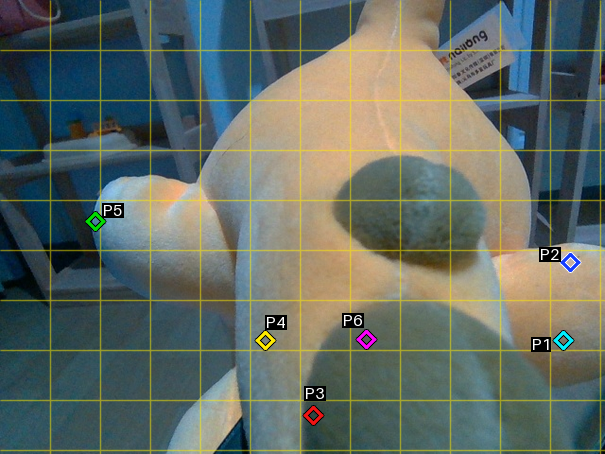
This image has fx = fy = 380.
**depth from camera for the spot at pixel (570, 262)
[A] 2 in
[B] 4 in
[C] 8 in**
[B] 4 in

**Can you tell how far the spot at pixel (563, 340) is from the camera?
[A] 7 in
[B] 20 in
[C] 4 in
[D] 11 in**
[C] 4 in

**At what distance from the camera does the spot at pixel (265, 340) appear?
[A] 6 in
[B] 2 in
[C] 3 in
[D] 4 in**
[C] 3 in

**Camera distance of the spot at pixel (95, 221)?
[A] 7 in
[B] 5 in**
[B] 5 in

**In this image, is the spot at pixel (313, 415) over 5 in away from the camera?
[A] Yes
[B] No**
[B] No

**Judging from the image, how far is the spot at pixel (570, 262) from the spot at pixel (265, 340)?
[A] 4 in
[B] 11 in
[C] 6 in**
[A] 4 in

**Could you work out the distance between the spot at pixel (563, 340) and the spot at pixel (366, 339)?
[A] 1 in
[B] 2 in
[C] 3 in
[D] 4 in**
[C] 3 in

